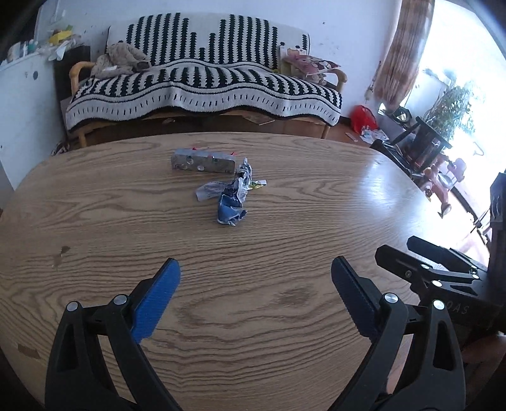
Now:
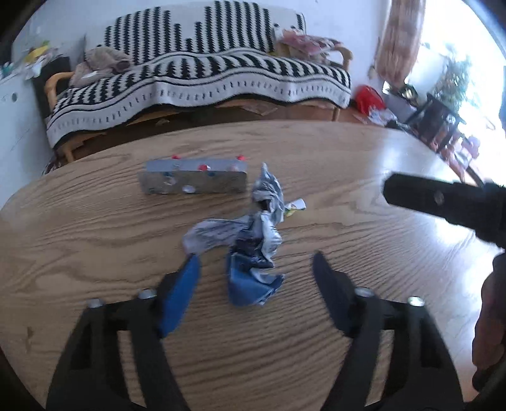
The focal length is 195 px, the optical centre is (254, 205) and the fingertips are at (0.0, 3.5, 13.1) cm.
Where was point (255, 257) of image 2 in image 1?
[233, 197]
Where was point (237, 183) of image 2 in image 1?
[229, 167]
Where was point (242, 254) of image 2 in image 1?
[226, 195]
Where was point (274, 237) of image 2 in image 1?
[244, 189]
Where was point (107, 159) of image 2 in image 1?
[140, 144]
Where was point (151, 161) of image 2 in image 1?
[178, 149]
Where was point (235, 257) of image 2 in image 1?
[223, 196]
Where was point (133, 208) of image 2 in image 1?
[164, 175]
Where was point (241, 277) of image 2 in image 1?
[225, 204]
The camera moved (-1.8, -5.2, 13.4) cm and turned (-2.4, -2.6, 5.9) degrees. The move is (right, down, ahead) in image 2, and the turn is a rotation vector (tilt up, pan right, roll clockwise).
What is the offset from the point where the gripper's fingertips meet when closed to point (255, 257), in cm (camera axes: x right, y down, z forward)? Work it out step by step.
In image 1: (233, 197)
Lens distortion: small
Without the rotation = (233, 197) rotated by (2.4, 2.6, -5.9) degrees = (241, 191)
Disparity in y = 191 - 257 = -66 px
Pixels from centre = 191 - 205 = -14 px
Depth = (focal length * move down - pixels from centre * move ahead) / disparity = (195 * (-5.2) - (-14) * 13.4) / (-66) = (-1014 - (-187.6)) / (-66) = -826.4 / (-66) = 12.5 cm
Right of the camera = (x - centre x) * depth / focal length = (255 - 254) * 12.5 / 195 = 0.1 cm
Down from the camera = (y - centre y) * depth / focal length = (257 - 205) * 12.5 / 195 = 3.3 cm
Offset = (right, down, depth) - fingertips = (0.1, 3.3, 12.5) - (0.0, 3.5, 13.1) = (0.1, -0.2, -0.6) cm
Between the fingers? yes
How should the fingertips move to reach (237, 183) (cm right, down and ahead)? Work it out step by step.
In image 1: (229, 167)
Lens distortion: small
Without the rotation = (229, 167) rotated by (2.4, 2.6, -5.9) degrees = (234, 161)
Disparity in y = 161 - 183 = -22 px
Pixels from centre = 161 - 205 = -44 px
Depth = (focal length * move down - pixels from centre * move ahead) / disparity = (195 * (-5.2) - (-44) * 13.4) / (-22) = (-1014 - (-589.6)) / (-22) = -424.4 / (-22) = 19.3 cm
Right of the camera = (x - centre x) * depth / focal length = (237 - 254) * 19.3 / 195 = -1.7 cm
Down from the camera = (y - centre y) * depth / focal length = (183 - 205) * 19.3 / 195 = -2.2 cm
Offset = (right, down, depth) - fingertips = (-1.7, -2.2, 19.3) - (0.0, 3.5, 13.1) = (-1.7, -5.7, 6.2) cm
Between the fingers? no
